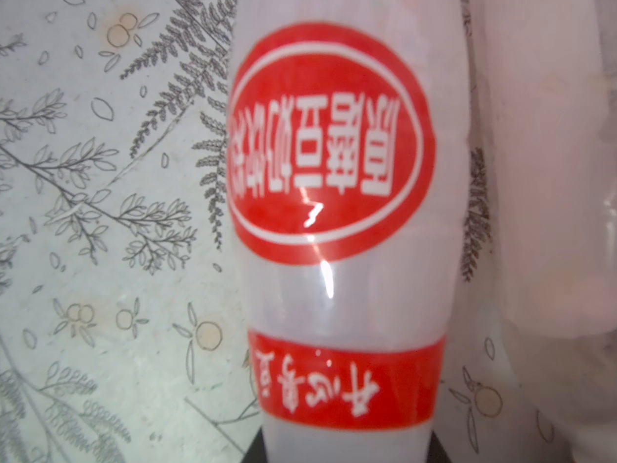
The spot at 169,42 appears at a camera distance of 127 millimetres.
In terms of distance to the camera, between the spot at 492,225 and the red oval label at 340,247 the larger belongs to the spot at 492,225.
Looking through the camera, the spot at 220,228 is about 114 millimetres away.
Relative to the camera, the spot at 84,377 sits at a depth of 113 millimetres.
